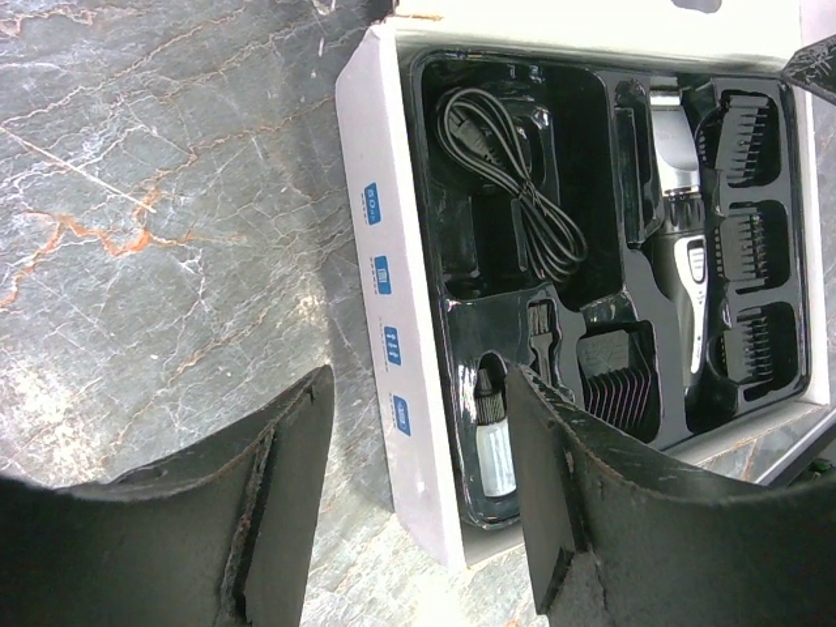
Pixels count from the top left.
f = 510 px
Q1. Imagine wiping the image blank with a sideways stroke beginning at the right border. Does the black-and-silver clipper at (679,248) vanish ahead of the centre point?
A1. yes

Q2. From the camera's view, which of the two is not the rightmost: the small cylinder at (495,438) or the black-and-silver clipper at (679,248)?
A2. the small cylinder

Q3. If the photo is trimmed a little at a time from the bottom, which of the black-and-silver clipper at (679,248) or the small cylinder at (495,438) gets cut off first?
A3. the small cylinder

